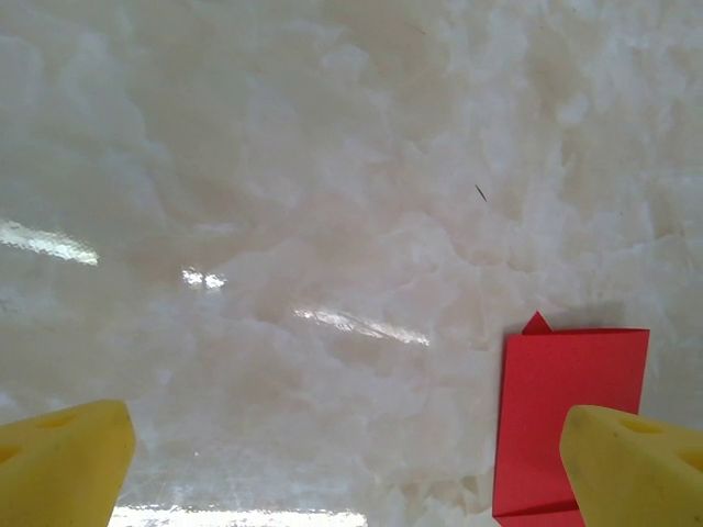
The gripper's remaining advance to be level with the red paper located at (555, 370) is 11 centimetres.
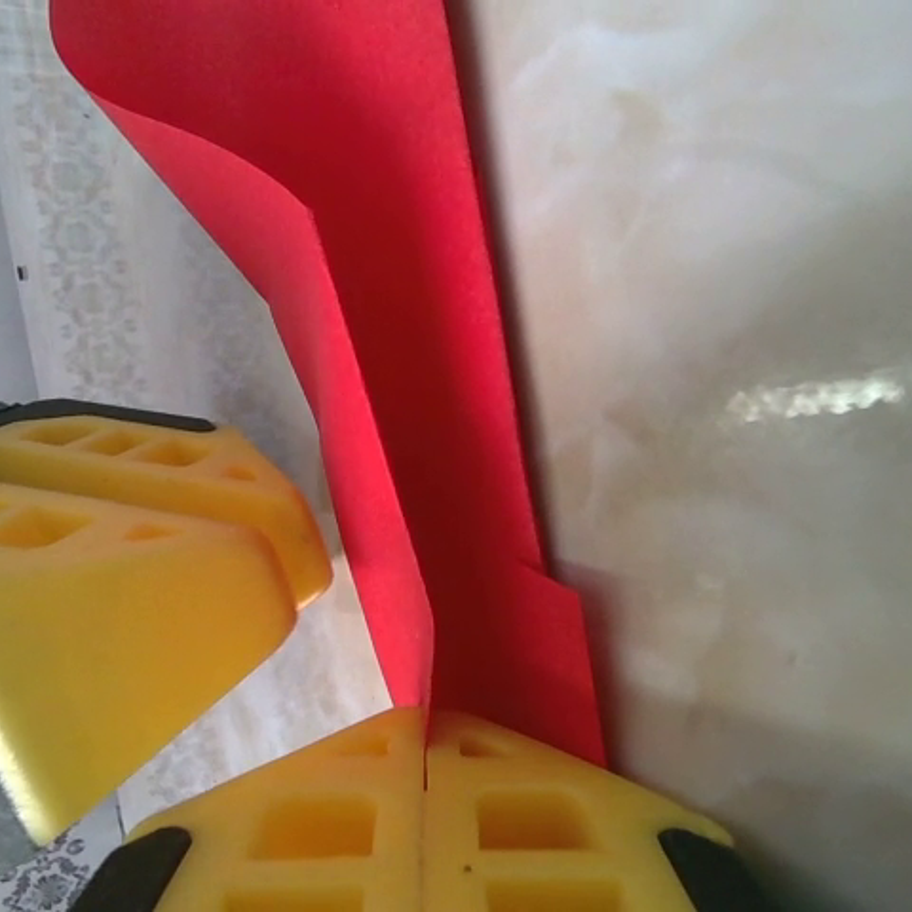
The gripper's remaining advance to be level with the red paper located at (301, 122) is 4 centimetres.
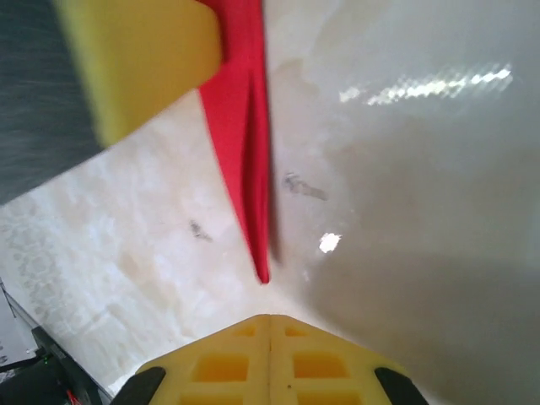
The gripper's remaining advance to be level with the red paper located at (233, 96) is 2 centimetres.
